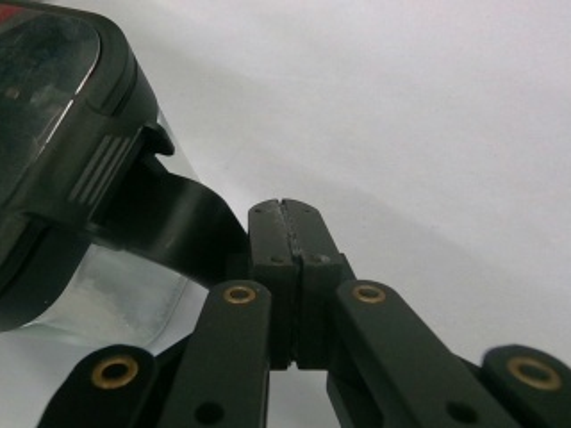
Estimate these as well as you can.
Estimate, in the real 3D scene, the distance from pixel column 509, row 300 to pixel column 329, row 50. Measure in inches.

5 in.

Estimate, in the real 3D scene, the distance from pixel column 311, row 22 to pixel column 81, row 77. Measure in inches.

5 in.

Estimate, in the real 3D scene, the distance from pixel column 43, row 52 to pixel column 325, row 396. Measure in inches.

5 in.

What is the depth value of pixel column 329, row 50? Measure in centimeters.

18 cm.

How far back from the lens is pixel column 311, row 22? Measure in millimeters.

193 mm.

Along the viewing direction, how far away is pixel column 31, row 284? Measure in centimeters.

8 cm.

